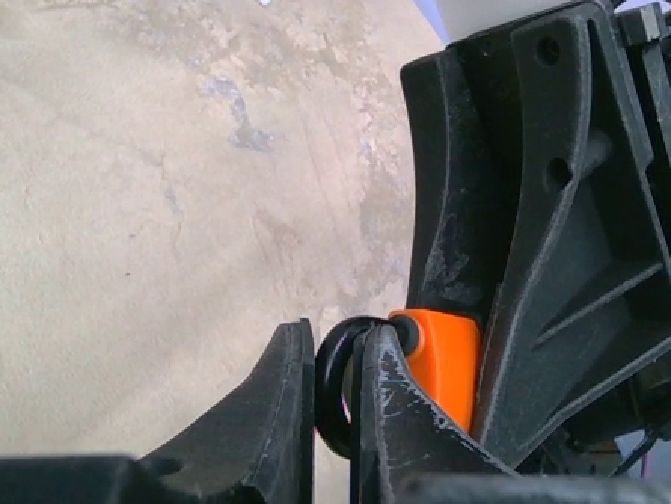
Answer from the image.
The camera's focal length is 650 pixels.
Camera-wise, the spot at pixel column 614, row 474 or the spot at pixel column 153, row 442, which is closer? The spot at pixel column 153, row 442 is closer to the camera.
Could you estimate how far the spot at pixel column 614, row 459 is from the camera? Depth: 516 mm.
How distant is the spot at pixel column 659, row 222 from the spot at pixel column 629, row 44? About 50 mm, straight-line.
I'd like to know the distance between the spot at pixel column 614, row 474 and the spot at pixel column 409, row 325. About 330 mm apart.
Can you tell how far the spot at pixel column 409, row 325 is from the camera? The camera is 166 mm from the spot at pixel column 409, row 325.
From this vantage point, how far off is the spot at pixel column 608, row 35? It's roughly 163 mm from the lens.
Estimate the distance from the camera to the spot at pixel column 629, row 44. Around 166 mm.
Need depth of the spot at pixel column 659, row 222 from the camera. Roughly 177 mm from the viewpoint.
